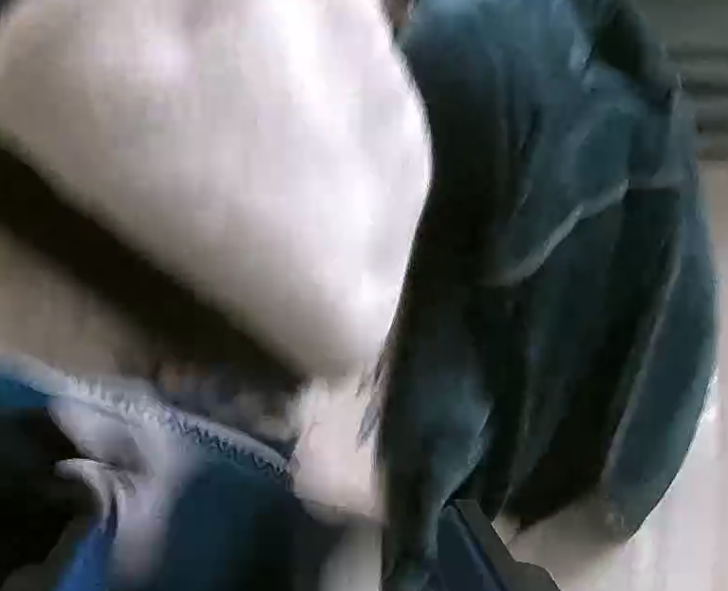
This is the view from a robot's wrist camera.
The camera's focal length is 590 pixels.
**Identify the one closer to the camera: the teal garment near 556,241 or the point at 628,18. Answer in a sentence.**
Looking at the teal garment near 556,241 and the point at 628,18, what sits nearer the lens is the teal garment near 556,241.

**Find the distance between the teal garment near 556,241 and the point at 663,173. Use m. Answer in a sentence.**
The real-world distance between the teal garment near 556,241 and the point at 663,173 is approximately 0.256 metres.

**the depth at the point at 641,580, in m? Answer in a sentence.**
The point at 641,580 has a depth from the camera of 0.792 metres.

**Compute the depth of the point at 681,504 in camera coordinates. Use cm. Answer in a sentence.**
The range from the camera to the point at 681,504 is 85.0 centimetres.

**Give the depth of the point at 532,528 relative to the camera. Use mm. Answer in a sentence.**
In camera coordinates, the point at 532,528 has a depth of 883 millimetres.

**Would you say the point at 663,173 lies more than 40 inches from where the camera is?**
No.

